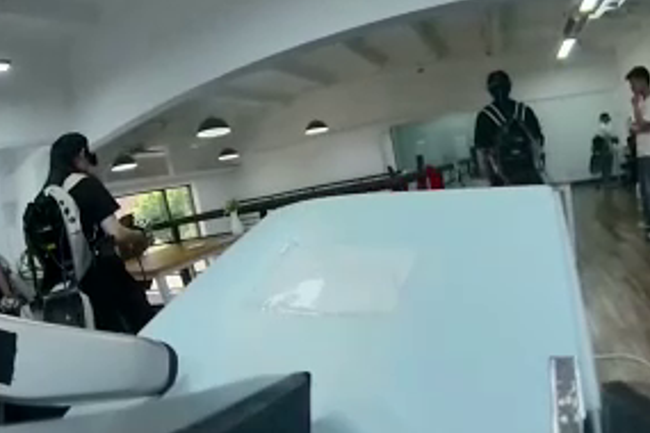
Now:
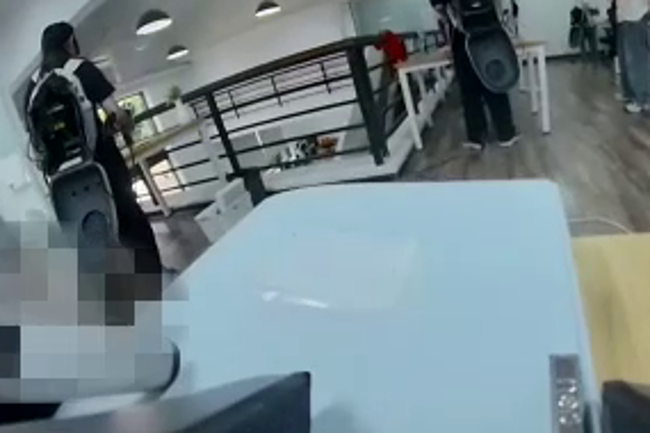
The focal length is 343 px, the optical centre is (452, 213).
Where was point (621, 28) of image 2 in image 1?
[641, 161]
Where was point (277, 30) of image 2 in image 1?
[322, 147]
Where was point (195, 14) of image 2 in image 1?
[250, 124]
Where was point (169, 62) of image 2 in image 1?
[220, 163]
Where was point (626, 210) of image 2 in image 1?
out of view
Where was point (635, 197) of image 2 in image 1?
out of view
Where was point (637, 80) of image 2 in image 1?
out of view
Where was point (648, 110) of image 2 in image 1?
out of view
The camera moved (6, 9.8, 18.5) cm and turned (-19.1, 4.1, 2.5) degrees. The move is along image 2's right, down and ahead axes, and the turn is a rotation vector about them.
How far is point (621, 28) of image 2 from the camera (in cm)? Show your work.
In image 1: (641, 161)
Lens distortion: too large to triangulate
Depth ≈ 293.7 cm
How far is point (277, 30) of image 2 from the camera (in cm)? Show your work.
In image 1: (322, 147)
Lens distortion: too large to triangulate
Depth ≈ 541.2 cm
